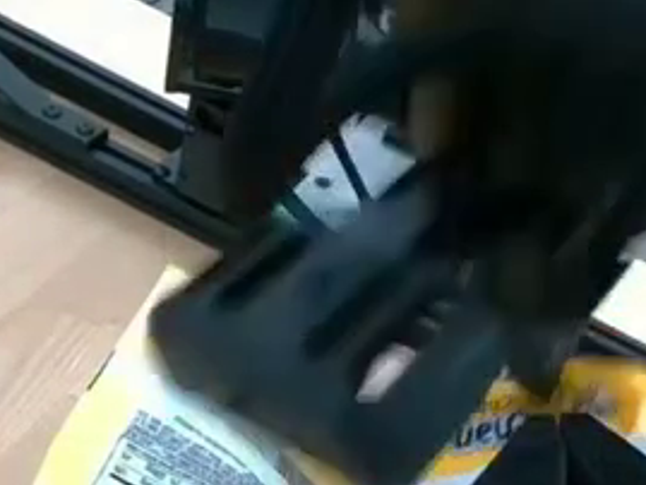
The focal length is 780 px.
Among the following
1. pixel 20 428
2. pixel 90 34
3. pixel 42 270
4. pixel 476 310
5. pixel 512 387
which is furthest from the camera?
pixel 90 34

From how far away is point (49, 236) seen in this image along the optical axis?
0.422 m

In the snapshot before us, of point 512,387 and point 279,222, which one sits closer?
point 279,222

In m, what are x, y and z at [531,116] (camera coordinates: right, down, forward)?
(0.038, -0.023, 0.138)

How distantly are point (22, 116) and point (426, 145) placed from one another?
1.140ft

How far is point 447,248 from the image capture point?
0.456ft

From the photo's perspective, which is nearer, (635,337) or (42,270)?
(42,270)

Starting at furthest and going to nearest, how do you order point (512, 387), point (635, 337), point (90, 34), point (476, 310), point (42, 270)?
1. point (90, 34)
2. point (635, 337)
3. point (42, 270)
4. point (512, 387)
5. point (476, 310)

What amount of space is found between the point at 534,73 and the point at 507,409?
119mm

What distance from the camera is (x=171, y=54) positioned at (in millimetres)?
372

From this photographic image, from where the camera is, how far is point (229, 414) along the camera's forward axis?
0.418 ft

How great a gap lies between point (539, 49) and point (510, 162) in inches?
0.94

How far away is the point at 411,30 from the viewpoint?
0.445ft

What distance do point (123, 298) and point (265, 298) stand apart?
286 millimetres

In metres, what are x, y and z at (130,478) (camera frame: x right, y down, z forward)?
(-0.050, 0.064, 0.217)

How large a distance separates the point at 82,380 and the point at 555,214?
269 millimetres

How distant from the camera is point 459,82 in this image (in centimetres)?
14.0

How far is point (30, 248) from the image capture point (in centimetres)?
41.2

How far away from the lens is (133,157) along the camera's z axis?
450 millimetres

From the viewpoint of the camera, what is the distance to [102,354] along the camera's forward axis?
374mm

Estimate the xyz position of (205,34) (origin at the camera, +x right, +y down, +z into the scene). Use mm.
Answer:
(-47, -88, 356)

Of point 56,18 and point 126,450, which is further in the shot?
point 56,18

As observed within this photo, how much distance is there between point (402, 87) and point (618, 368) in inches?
4.62
